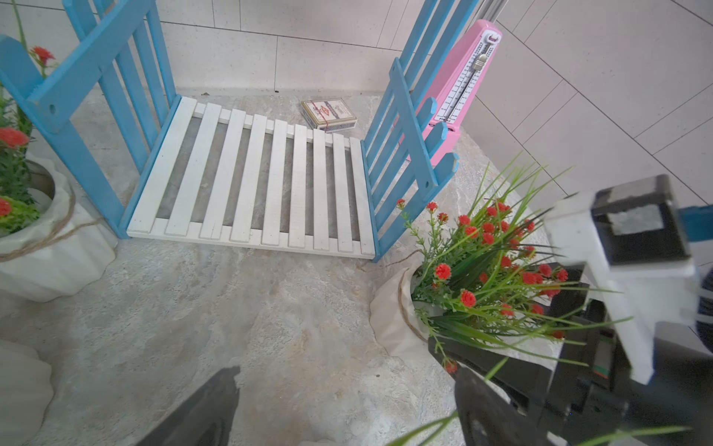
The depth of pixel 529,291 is 17.2 cm.
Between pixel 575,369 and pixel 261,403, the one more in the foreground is pixel 575,369.
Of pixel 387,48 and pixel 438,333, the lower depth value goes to pixel 438,333.
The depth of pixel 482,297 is 18.8 cm.
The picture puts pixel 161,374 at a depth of 21.1 cm.
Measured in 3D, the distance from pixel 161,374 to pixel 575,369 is 29.6 cm.
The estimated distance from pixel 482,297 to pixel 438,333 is 5.1 cm.
